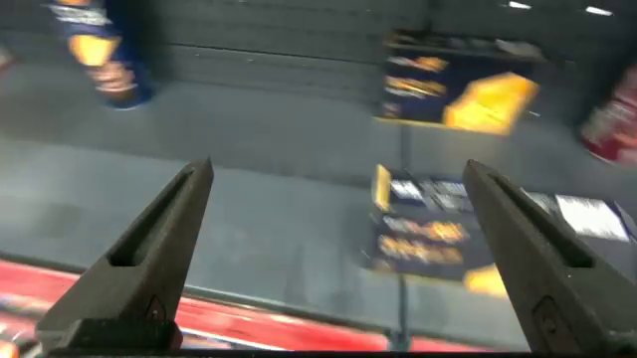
Input: nearer the camera? the pegboard located at column 299, row 72 or point column 193, row 200
Reply in plain English.
Output: Looks like point column 193, row 200.
Input: Can you estimate how far the pegboard located at column 299, row 72 is from point column 565, row 70 in mm? Reply in plain English.
Output: roughly 335 mm
Input: I need to know: is point column 482, row 321 nearer the camera than point column 558, row 45 is? Yes or no?
Output: Yes
Input: What distance is point column 513, row 263 from the camera at in mm? Reply in plain English.
Output: I'd estimate 92 mm.
Input: Report the depth value at point column 100, row 57. Use mm. Reply in plain English.
Output: I'd estimate 376 mm.
Input: distance camera point column 565, row 70
Use mm. Reply in plain English.
Output: About 393 mm from the camera.
Input: What's the z-distance of point column 348, row 78 from the camera in mm? Reply in plain English.
Output: That's 447 mm.
